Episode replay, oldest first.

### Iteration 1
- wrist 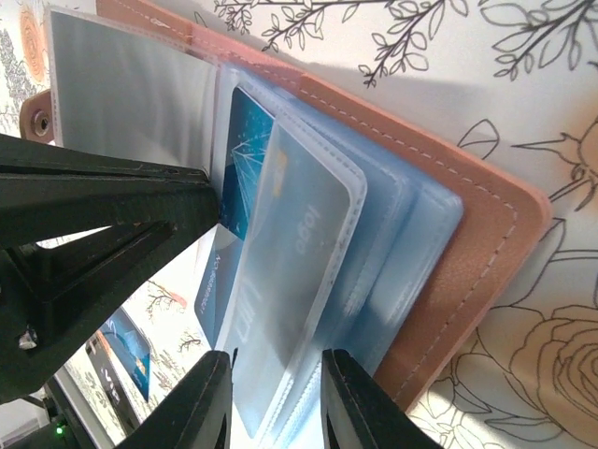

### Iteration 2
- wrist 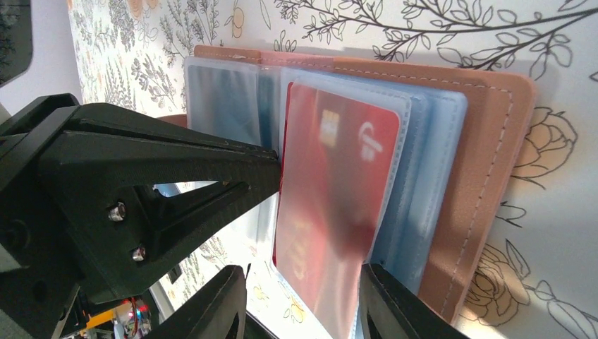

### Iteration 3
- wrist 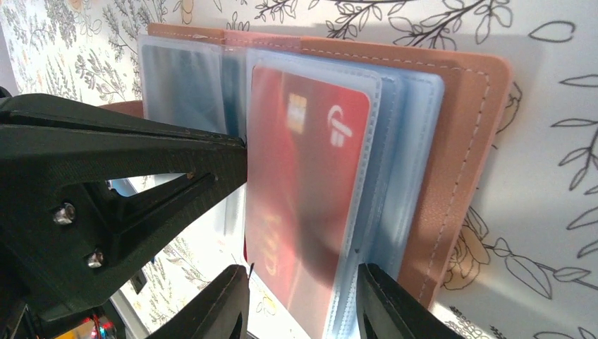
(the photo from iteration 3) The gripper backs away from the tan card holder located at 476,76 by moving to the left.
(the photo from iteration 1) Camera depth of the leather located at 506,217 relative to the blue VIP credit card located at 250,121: closer.
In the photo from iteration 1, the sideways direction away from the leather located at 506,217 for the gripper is left.
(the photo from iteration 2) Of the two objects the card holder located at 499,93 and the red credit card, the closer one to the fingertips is the red credit card.
